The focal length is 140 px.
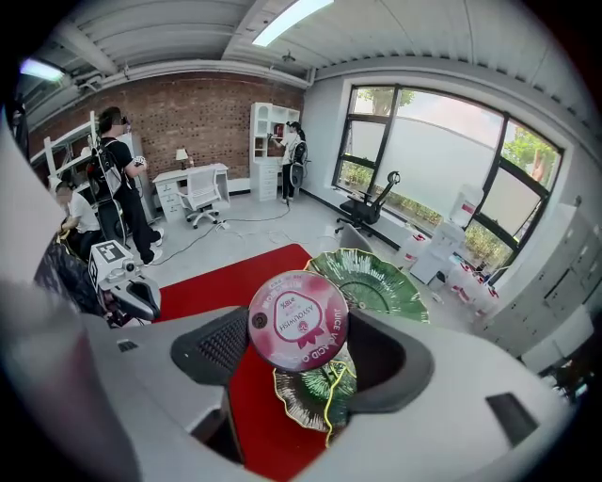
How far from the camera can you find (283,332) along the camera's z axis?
7.7 cm

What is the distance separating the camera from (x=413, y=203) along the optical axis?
6.558 feet

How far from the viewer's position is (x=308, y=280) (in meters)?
0.09

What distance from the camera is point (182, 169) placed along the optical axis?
2046 millimetres

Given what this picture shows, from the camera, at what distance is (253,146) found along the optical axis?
98.48 inches

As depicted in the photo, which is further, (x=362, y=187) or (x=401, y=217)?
(x=362, y=187)

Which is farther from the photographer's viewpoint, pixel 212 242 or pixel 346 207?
pixel 346 207

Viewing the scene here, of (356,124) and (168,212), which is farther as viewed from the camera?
(356,124)

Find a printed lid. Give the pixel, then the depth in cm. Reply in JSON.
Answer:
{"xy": [298, 320], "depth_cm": 7.9}

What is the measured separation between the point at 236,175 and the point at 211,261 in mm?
2236

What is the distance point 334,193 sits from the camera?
2903 millimetres

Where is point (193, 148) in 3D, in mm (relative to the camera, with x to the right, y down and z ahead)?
(-2038, -1776, 2043)

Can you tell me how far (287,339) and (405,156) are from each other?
286.3 centimetres

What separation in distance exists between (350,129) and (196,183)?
2982 mm

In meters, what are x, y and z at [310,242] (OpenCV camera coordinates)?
(0.146, 0.011, 2.023)

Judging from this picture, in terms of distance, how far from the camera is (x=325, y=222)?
2534mm

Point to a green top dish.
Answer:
(369, 279)

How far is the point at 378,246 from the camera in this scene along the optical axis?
2.17 meters

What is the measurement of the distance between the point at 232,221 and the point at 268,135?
1.99 m
